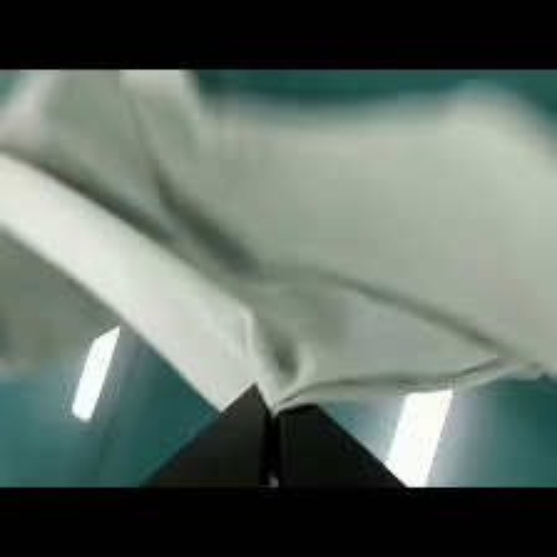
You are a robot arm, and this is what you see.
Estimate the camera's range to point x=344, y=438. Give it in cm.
12.4 cm
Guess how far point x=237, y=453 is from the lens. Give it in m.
0.117 m
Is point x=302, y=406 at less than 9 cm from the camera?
no
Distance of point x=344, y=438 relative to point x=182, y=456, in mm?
35 mm
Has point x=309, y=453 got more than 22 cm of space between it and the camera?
no
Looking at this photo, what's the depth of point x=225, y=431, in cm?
12.8 cm
